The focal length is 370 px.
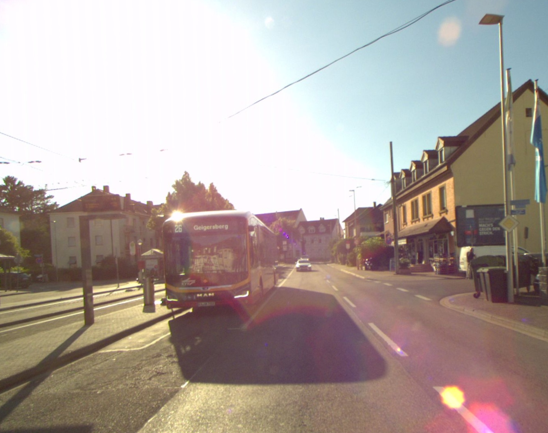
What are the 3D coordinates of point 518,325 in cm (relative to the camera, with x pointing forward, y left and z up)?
(747, -543, -237)

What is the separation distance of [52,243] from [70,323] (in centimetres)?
5340

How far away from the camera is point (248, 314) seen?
11.8 metres

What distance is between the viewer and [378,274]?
29720 millimetres

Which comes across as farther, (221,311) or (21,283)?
(21,283)

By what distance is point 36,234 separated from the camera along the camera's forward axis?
68.2 metres

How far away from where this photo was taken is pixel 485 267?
11.7 metres

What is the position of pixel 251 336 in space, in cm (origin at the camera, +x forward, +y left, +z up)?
(820, 47, -270)

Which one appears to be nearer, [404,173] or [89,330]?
[89,330]

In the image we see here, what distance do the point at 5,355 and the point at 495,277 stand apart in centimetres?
1204

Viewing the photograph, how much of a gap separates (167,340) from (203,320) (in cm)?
255

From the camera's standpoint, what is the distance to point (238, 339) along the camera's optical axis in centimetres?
800

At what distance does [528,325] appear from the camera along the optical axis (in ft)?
24.0

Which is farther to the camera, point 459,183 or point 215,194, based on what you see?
point 215,194

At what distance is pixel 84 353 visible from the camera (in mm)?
7115

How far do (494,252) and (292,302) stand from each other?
14107 millimetres

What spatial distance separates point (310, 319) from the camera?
9.87 meters

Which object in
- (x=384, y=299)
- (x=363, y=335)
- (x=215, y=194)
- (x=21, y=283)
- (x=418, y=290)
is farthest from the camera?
(x=215, y=194)

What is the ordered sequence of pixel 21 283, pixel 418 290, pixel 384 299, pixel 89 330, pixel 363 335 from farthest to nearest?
pixel 21 283
pixel 418 290
pixel 384 299
pixel 89 330
pixel 363 335

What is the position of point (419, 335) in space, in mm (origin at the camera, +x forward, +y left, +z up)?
(7246, -3070, -2480)

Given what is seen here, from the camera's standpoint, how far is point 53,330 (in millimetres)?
10839

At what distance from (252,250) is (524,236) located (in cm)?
2162

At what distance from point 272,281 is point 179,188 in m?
40.8
